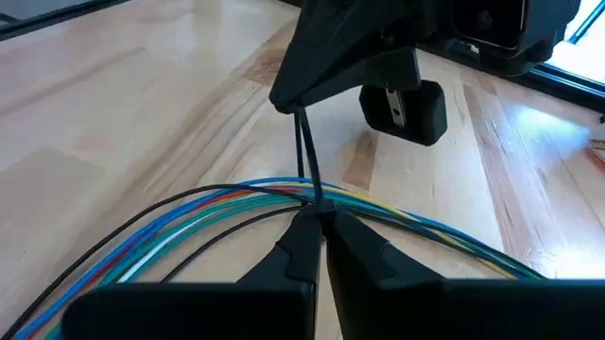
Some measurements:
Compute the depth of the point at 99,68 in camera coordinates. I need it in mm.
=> The camera is 228 millimeters from the point at 99,68.
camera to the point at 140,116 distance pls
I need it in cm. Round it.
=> It's about 20 centimeters away.
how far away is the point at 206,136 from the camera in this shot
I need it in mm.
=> 205 millimeters or so.
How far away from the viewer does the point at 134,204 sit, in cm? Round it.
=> Maybe 16 centimeters.
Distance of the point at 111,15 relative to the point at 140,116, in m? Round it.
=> 0.16 meters
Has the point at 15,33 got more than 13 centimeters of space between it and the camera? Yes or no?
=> Yes
